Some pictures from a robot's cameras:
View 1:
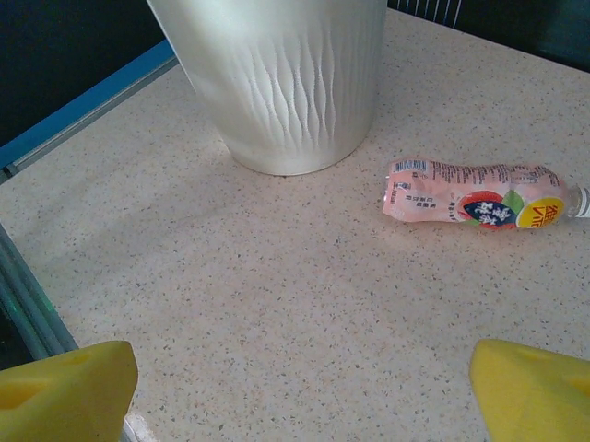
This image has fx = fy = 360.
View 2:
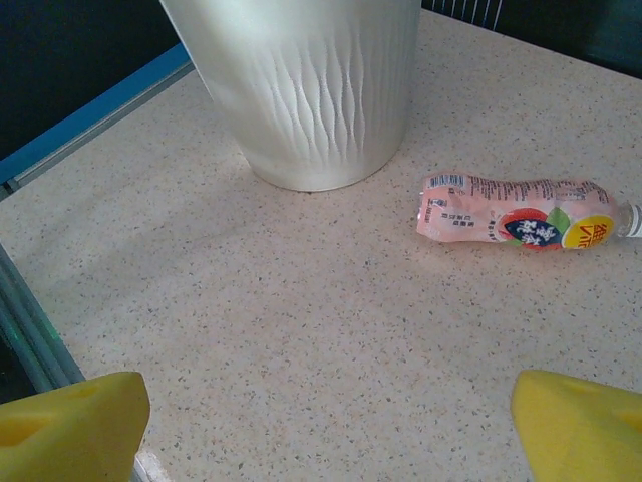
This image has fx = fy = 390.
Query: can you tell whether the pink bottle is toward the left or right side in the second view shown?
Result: Right
